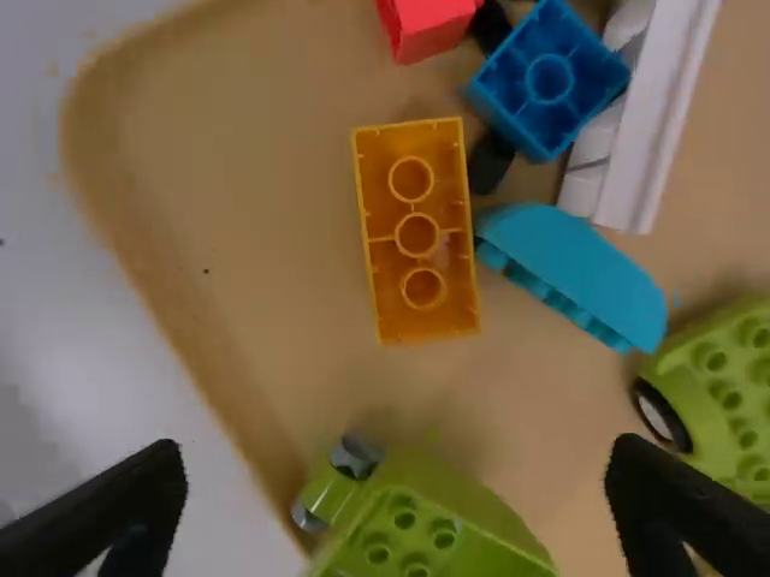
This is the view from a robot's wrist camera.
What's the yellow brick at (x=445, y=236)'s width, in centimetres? 3.4 centimetres or so.
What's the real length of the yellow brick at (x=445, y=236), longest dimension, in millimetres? Around 67 millimetres, longest side.
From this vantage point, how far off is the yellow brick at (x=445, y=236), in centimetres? The depth is 14.8 centimetres.
